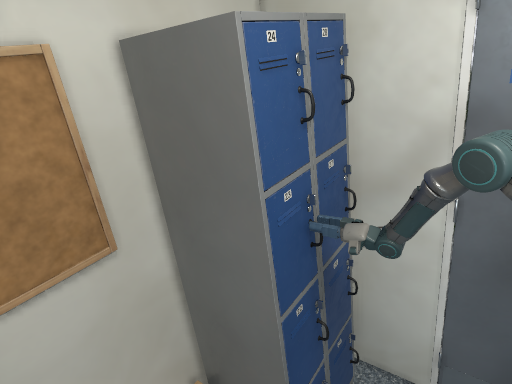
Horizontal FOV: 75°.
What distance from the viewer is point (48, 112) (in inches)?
33.53

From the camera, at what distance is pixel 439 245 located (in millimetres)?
1406

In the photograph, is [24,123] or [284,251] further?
[284,251]

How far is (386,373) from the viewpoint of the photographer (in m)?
1.840

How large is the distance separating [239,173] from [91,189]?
0.437 m

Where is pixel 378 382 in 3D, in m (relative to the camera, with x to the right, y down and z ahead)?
(0.662, 1.029, 1.798)

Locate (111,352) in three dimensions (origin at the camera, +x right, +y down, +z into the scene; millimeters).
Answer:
(-480, 533, 1105)

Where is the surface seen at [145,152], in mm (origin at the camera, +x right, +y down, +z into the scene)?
(-369, -132, 1111)

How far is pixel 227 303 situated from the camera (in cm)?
116.6

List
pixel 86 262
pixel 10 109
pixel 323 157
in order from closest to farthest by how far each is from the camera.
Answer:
pixel 10 109, pixel 86 262, pixel 323 157

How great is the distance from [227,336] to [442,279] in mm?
953

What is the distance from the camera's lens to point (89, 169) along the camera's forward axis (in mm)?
946

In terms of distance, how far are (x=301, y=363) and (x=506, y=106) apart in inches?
44.34

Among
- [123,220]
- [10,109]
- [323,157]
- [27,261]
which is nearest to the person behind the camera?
[10,109]

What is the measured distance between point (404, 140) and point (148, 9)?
104.2cm

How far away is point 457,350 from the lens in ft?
5.017

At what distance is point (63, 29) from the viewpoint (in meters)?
0.867

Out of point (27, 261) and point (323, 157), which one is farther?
point (323, 157)

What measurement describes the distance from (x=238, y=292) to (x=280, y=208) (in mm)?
341

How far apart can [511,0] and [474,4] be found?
0.094 m

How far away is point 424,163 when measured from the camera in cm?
131.7

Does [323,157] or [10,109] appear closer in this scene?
[10,109]

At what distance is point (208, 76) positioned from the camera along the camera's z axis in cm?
82.5
